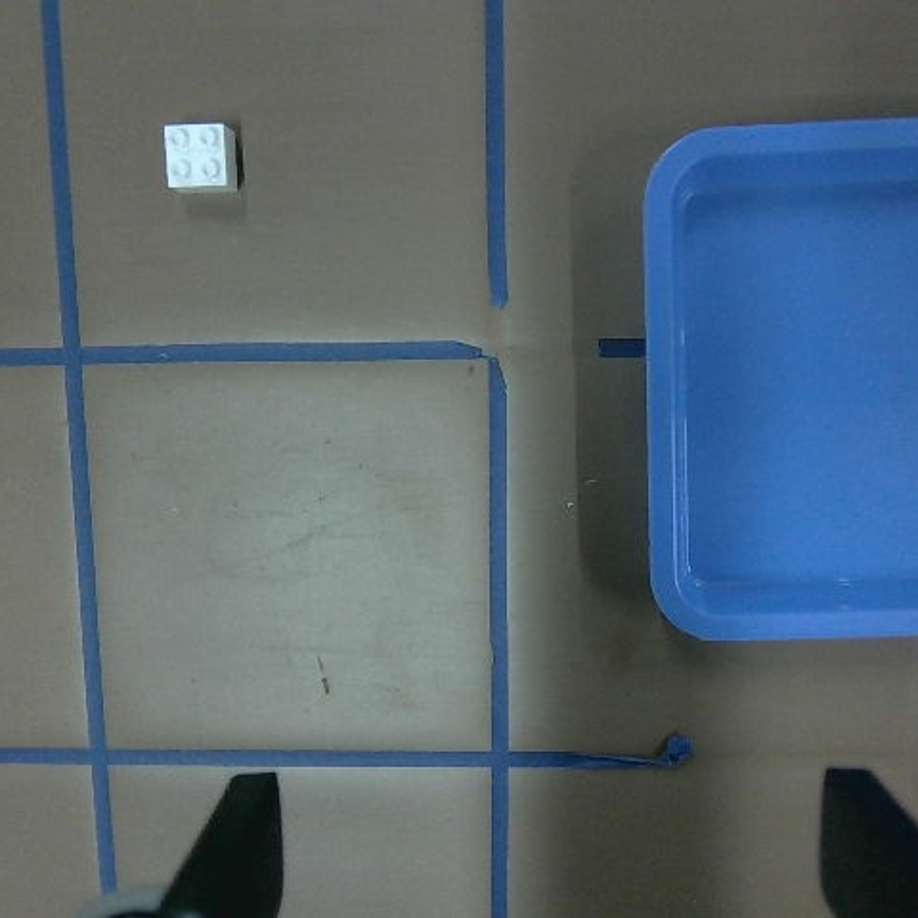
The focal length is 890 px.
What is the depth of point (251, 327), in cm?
49.6
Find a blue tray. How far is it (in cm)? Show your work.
Pixel: (871, 287)
Endpoints: (868, 123), (877, 633)
Size in the image = √((877 - 868)² + (633 - 123)²) = 510 px
True size ≈ 26.4 cm
Distance from the camera = focal length × true size / size in the image = 890 × 26.4 / 510 = 46.1 cm
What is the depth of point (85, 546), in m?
0.515
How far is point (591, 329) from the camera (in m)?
0.489
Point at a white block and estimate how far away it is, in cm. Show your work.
Pixel: (199, 152)
Endpoints: (167, 157), (234, 157)
Size in the image = 234 - 167 = 67 px
True size ≈ 3.5 cm
Distance from the camera = focal length × true size / size in the image = 890 × 3.5 / 67 = 46.5 cm
